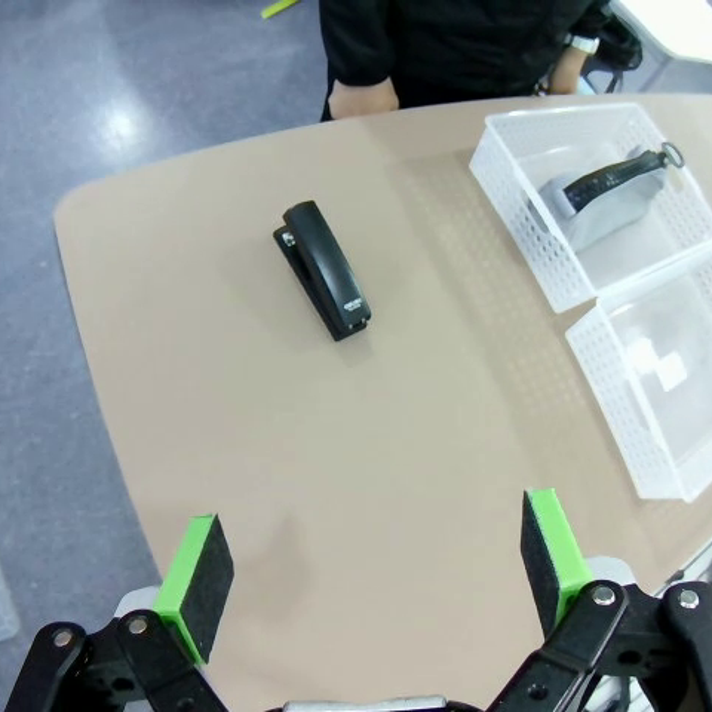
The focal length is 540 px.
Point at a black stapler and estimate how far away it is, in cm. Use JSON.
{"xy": [307, 244], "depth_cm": 43.6}
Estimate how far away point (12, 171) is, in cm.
146.5
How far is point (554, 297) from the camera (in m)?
0.515
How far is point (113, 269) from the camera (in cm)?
45.2
